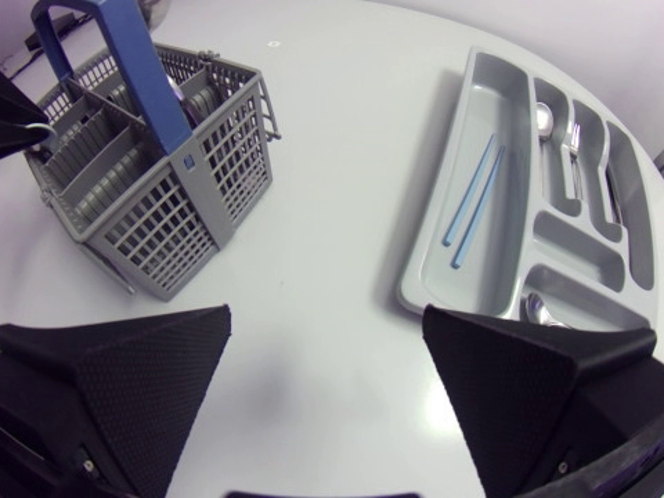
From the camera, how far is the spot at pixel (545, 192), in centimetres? About 28.9 cm.
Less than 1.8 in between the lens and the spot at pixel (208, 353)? Nope.
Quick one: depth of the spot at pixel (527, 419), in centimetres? About 4.8 cm.
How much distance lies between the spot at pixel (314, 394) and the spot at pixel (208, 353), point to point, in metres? About 0.140 m.
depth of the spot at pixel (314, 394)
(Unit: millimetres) About 206 mm.
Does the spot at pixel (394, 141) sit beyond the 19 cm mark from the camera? Yep.
